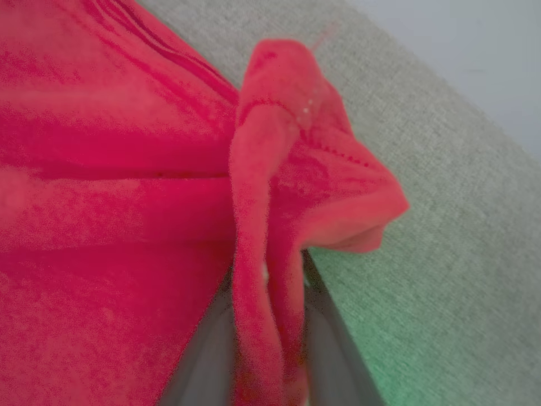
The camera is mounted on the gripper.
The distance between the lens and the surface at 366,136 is 115 mm.
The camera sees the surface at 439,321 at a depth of 110 mm.
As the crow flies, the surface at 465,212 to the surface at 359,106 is 64 mm.
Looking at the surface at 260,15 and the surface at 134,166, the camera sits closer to the surface at 134,166.
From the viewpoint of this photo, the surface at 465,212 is 118 mm away.
